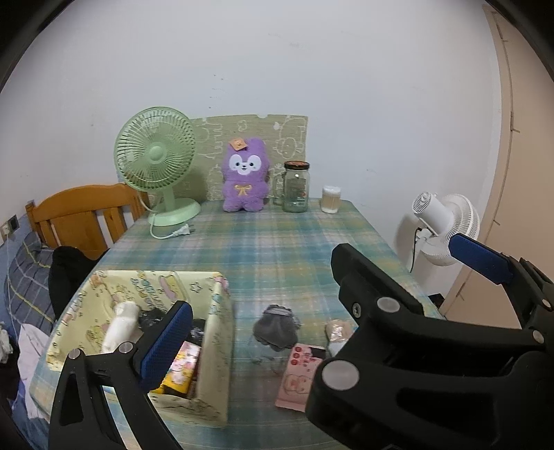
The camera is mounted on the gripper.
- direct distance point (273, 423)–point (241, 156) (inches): 23.7
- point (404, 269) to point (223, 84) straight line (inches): 27.2
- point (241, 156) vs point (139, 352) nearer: point (139, 352)
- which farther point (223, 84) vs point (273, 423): point (223, 84)
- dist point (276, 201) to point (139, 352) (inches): 25.1
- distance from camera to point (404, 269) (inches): 15.4
